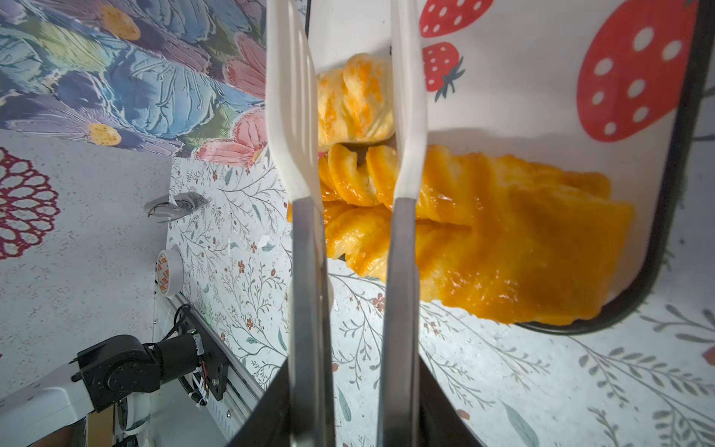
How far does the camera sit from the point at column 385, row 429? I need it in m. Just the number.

0.061

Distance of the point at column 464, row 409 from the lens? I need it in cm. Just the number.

17.7

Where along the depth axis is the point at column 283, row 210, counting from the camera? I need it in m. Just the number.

0.309

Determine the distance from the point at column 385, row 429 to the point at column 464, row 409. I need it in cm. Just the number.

15.7

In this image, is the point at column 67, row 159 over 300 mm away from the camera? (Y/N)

Y

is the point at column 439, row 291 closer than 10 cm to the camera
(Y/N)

N

